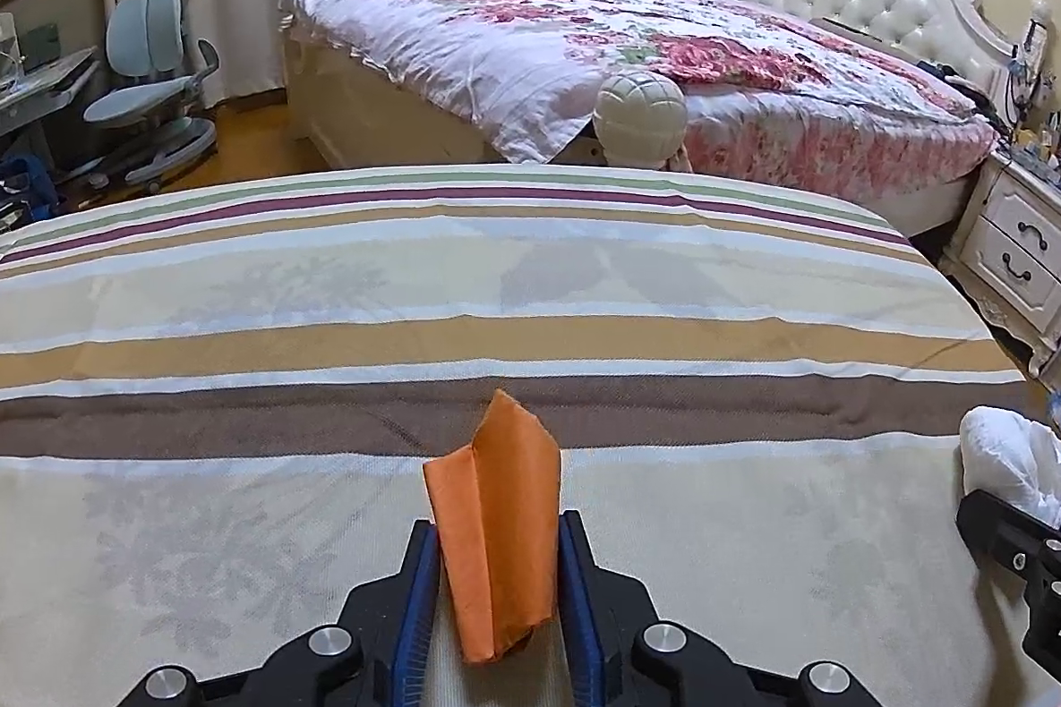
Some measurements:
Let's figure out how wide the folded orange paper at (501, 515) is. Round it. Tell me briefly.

Best guess: 1 inch.

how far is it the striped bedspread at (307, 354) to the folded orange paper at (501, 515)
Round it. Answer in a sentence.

I get 4 inches.

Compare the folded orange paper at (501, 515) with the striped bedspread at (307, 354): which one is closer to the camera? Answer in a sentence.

The closer one is the folded orange paper.

